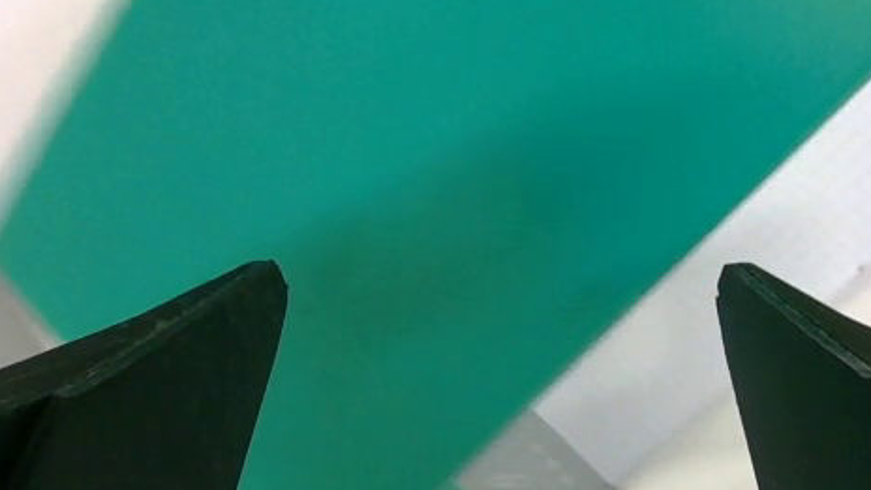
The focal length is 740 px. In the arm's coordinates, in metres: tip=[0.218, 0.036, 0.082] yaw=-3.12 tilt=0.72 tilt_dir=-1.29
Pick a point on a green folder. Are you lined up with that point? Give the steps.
Green folder: pixel (487, 15)
Where the gripper would land, going straight down: (566, 202)
Offset right in the image ≈ -0.025 m
Offset up in the image ≈ 0.057 m
Image right, in the arm's axes = (cos(yaw), sin(yaw)) = (cos(-3.12), sin(-3.12)) = (-1.000, -0.022)
Image up, in the arm's axes = (-sin(yaw), cos(yaw)) = (0.022, -1.000)
Move = offset right · image right + offset up · image up = -0.025 · (-1.000, -0.022) + 0.057 · (0.022, -1.000) = (0.026, -0.056) m
Target = tip + move = (0.218, 0.036) + (0.026, -0.056) = (0.244, -0.020) m
Distance to move = √(0.026² + (-0.056)²) = 0.062 m
Lined up (within 0.02 m)? 0.062 ≥ 0.02, so no
